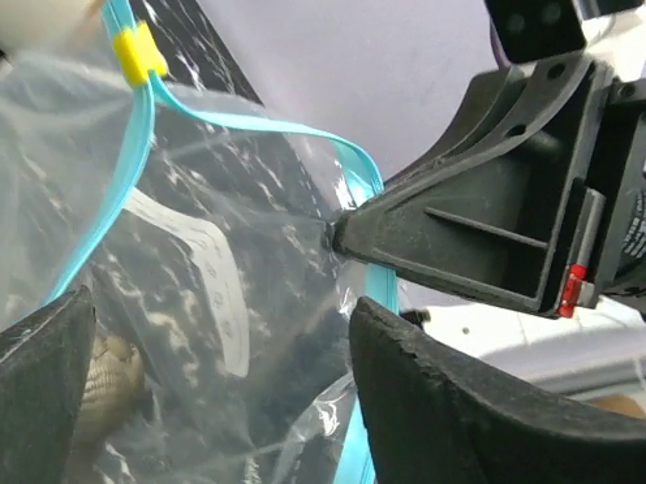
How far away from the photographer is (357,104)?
31.47 inches

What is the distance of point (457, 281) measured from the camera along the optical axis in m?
0.214

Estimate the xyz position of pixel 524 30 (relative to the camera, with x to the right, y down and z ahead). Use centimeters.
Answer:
(9.0, -9.7, 27.2)

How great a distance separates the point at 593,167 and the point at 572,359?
0.627 m

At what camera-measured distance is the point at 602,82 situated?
9.04 inches

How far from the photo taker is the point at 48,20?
0.366 m

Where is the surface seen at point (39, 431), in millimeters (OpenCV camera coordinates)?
(-54, 36, 100)

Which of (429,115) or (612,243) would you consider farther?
(429,115)

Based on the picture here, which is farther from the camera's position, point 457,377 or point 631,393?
point 631,393

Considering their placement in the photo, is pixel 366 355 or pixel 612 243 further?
pixel 612 243

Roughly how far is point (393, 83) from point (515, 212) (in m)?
0.573

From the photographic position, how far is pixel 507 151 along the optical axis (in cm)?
22.6

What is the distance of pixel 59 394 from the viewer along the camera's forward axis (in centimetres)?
11.2

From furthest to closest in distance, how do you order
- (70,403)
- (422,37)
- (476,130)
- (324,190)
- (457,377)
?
(422,37) > (476,130) > (324,190) > (70,403) > (457,377)

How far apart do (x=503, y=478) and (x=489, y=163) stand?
0.168 m

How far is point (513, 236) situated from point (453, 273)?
2.6 centimetres

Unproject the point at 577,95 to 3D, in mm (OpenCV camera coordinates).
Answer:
(94, -55, 229)

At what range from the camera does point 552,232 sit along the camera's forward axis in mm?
223

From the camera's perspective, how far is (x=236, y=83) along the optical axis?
761mm

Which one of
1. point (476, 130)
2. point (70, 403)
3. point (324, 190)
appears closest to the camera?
point (70, 403)

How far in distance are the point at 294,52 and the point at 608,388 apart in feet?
2.026

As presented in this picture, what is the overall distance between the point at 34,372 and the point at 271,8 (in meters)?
0.771

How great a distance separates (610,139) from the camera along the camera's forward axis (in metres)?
0.237
